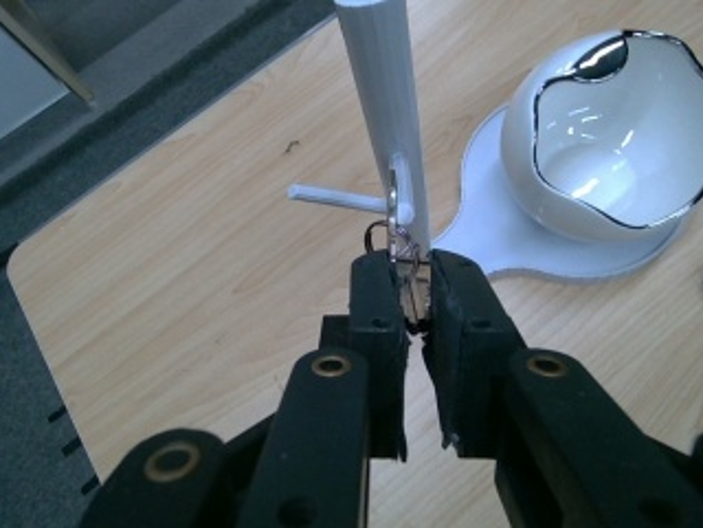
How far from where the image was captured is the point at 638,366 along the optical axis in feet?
1.043

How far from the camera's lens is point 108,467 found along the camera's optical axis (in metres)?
0.361

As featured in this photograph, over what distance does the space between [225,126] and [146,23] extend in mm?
1239

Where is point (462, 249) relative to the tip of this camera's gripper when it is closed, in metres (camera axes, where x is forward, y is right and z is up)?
(0.245, 0.072, 0.018)

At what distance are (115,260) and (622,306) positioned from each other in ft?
1.363

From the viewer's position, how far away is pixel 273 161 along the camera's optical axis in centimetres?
43.5

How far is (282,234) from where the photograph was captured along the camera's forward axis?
1.332 ft

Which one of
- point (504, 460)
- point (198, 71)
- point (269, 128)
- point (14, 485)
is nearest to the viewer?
point (504, 460)

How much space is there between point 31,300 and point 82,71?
49.40 inches

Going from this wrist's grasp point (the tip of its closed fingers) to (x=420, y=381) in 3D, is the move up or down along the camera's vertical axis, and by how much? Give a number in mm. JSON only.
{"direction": "down", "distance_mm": 77}

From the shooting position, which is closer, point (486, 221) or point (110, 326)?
point (486, 221)

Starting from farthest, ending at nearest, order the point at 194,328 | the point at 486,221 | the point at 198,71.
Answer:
the point at 198,71, the point at 194,328, the point at 486,221

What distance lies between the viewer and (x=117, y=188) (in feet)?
1.499

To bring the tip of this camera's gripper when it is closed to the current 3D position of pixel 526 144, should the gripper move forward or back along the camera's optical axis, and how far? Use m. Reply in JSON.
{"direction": "forward", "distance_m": 0.172}

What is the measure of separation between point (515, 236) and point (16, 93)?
54.36 inches

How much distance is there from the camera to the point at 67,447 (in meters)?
1.023

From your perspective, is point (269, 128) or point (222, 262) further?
point (269, 128)

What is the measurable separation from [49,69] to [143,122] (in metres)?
0.262

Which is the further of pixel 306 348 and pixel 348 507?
pixel 306 348

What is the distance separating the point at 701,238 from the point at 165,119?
1256 mm

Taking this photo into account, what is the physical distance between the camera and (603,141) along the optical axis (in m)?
0.361

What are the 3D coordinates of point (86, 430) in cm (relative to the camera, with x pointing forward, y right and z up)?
(37.5, -20.7, -13.0)

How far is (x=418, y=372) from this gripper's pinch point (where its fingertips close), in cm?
24.3

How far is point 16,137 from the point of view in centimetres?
129.9

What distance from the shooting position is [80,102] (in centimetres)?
134.6

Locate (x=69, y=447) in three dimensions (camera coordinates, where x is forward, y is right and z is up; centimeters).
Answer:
(102.2, -60.1, -39.1)

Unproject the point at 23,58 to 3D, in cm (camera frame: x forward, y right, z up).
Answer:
(118.6, -80.9, 50.7)
